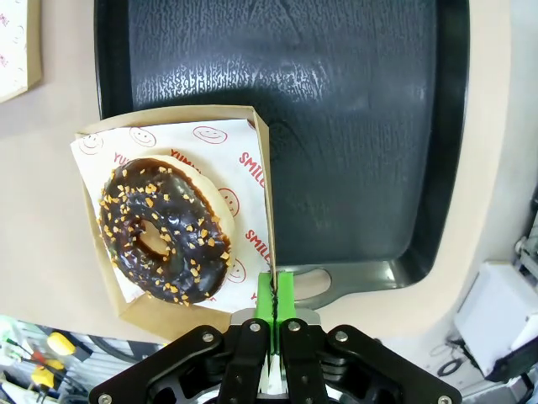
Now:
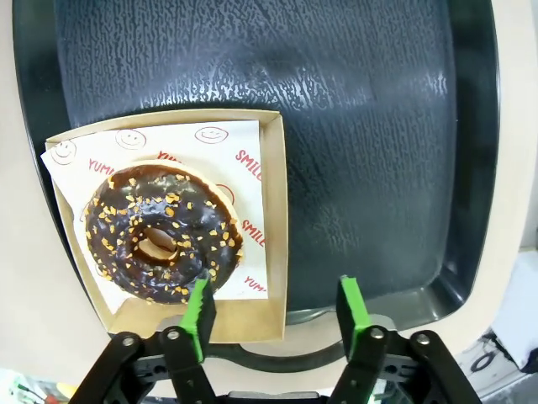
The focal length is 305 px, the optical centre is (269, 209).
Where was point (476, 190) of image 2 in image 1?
[440, 185]
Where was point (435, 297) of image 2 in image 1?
[402, 268]
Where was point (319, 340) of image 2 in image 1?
[307, 291]
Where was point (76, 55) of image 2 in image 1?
[146, 40]
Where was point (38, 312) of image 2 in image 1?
[60, 256]
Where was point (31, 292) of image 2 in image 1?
[58, 236]
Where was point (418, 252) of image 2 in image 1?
[391, 229]
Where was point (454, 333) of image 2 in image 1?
[418, 308]
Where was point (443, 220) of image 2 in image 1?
[413, 206]
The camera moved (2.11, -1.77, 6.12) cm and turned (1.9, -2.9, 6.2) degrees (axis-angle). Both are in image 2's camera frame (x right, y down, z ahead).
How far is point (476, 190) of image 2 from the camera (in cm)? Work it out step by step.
Same point in image 1: (440, 185)
Lens distortion: too large to triangulate
Depth ≈ 17.4 cm
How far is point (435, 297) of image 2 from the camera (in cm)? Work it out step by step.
Same point in image 1: (402, 268)
Lens distortion: too large to triangulate
Depth ≈ 21.7 cm
